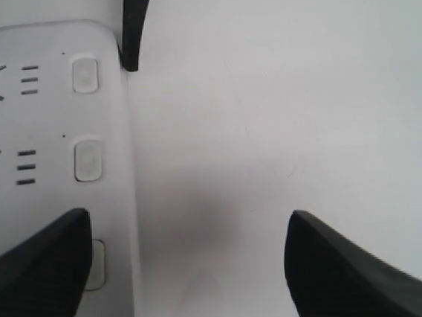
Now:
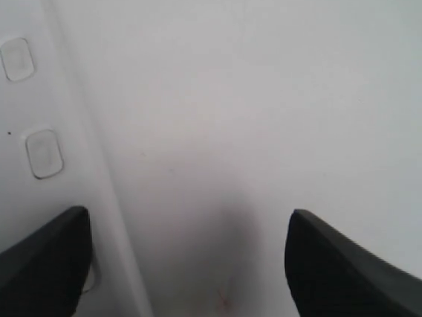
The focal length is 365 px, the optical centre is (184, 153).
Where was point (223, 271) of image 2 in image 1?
out of view
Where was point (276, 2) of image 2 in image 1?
hidden
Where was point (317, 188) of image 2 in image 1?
out of view
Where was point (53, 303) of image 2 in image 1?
on the gripper
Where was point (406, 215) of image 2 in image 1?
out of view
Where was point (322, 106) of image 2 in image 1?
out of view
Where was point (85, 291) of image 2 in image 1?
on the gripper
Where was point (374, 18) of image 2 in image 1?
out of view
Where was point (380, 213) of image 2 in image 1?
out of view
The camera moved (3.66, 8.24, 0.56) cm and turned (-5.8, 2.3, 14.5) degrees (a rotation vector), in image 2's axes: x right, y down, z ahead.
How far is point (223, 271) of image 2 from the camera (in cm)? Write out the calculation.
Same point in image 1: out of view, so can't triangulate
Depth by eye ≈ 14.0 cm
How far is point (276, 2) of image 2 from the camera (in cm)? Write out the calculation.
Same point in image 1: hidden, so can't triangulate
Depth by eye ≈ 16.2 cm
